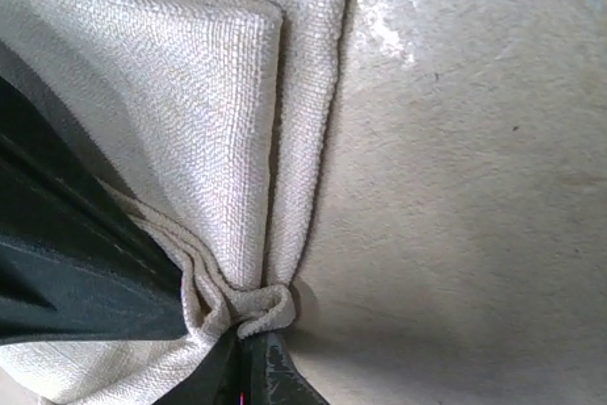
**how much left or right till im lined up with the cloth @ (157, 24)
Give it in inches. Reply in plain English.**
The side offset from the fingertips to the cloth @ (157, 24) works out to 0.6 in left.

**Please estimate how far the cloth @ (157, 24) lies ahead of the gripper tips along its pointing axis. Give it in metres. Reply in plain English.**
The axial distance from the jaws to the cloth @ (157, 24) is 0.020 m.

